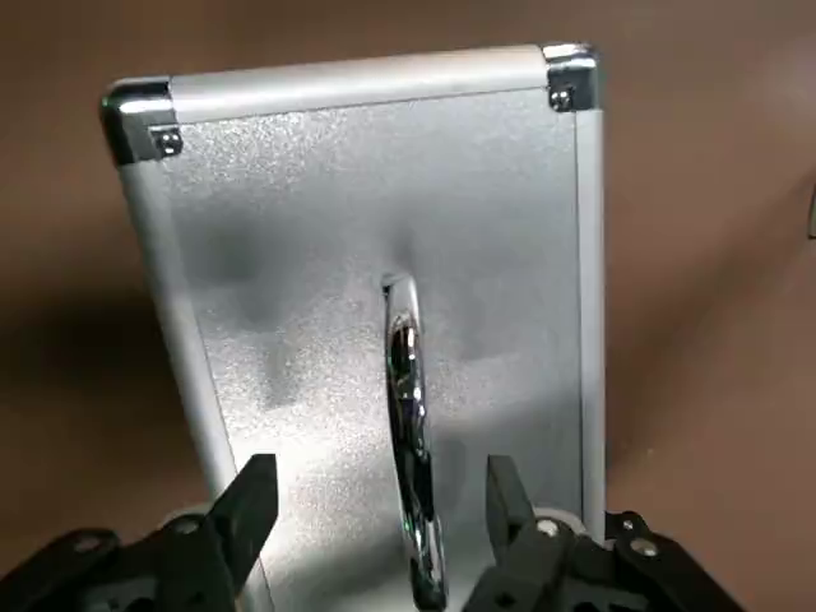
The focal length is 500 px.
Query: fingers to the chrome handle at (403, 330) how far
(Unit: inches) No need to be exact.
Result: About 2 inches
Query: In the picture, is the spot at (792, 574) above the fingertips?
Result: No
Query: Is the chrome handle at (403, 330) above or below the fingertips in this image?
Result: Above
